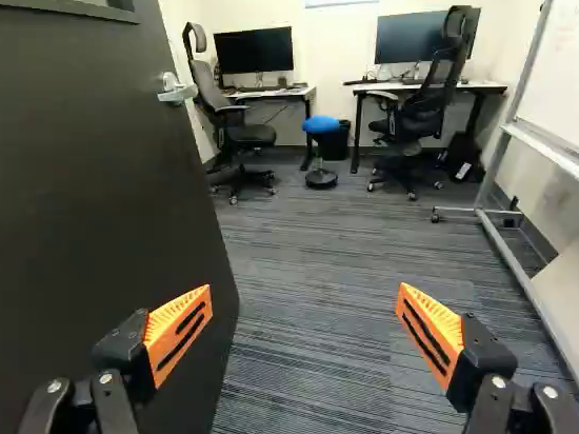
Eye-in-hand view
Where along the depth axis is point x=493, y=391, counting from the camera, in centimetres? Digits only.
9.1

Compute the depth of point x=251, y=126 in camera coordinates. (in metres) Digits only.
2.289

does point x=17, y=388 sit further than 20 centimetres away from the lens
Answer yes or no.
yes

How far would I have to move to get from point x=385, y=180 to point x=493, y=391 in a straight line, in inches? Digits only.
95.2

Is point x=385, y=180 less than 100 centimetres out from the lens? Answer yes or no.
no

